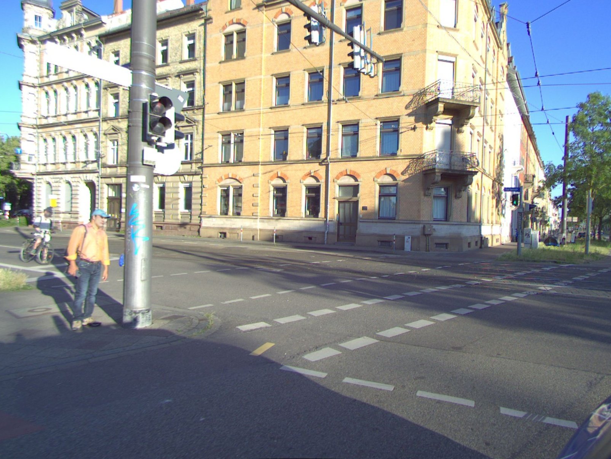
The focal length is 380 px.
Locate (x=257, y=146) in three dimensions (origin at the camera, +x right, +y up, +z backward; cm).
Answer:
(-317, 525, -2495)

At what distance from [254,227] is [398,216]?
951 centimetres

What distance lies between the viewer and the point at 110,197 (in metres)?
31.4

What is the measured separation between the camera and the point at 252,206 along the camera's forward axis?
25201mm

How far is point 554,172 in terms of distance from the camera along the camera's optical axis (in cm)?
2887

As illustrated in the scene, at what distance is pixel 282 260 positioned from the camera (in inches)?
585

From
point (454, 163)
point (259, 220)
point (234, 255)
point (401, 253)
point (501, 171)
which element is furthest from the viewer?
point (501, 171)

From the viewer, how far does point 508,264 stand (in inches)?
603

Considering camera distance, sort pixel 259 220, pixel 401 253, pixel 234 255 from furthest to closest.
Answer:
1. pixel 259 220
2. pixel 401 253
3. pixel 234 255

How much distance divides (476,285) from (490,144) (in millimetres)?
21426

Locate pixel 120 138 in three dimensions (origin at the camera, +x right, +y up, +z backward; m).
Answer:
(-15.14, 7.15, -30.64)

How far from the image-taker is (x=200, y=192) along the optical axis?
27169mm

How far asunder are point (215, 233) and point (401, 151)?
13.5 metres

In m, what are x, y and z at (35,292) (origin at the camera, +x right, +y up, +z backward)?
(-5.75, -1.28, -7.99)

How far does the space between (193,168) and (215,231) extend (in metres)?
4.89

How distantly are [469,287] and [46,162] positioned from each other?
38396 millimetres

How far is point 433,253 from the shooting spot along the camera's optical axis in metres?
19.8

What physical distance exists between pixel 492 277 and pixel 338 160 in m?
13.0

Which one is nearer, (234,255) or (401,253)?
(234,255)

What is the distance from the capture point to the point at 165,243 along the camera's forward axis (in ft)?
74.8

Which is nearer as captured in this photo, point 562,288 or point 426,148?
point 562,288

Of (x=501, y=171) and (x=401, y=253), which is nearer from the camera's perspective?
(x=401, y=253)

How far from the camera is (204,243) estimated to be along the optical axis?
2415 cm
